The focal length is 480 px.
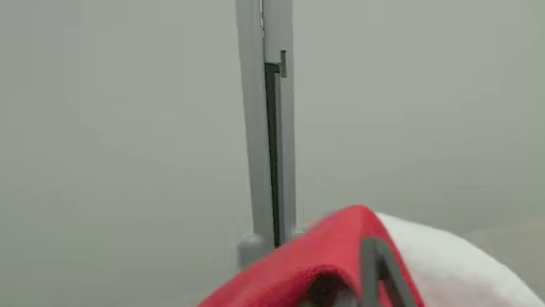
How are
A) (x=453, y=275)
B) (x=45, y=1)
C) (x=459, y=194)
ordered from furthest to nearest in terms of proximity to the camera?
(x=459, y=194)
(x=45, y=1)
(x=453, y=275)

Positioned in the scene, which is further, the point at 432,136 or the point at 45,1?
the point at 432,136

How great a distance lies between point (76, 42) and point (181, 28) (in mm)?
116

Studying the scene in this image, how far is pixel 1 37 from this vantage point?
58.7cm

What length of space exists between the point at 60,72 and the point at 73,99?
3.2cm

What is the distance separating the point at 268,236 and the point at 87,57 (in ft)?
1.112

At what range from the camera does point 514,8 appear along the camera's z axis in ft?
2.423

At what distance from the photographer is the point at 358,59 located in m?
0.699

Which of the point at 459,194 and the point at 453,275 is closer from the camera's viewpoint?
the point at 453,275

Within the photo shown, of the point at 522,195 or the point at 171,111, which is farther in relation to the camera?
the point at 522,195

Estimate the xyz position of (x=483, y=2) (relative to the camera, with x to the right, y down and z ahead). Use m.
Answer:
(0.319, -0.232, 0.720)

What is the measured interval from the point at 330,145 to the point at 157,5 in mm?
290

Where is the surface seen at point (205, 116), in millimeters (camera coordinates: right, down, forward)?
(-84, -45, 672)

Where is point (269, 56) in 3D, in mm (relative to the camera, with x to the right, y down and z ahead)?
(-1, -126, 675)

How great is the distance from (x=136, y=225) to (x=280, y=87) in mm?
269

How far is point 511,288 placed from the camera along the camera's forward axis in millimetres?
118

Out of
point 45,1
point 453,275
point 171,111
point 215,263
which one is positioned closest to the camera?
point 453,275

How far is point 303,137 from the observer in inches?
28.19

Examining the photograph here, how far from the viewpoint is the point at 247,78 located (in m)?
0.675

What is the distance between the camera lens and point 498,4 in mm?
729

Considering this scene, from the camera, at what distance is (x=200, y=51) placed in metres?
0.646

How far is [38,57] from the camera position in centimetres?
60.2

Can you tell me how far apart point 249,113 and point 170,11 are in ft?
0.510
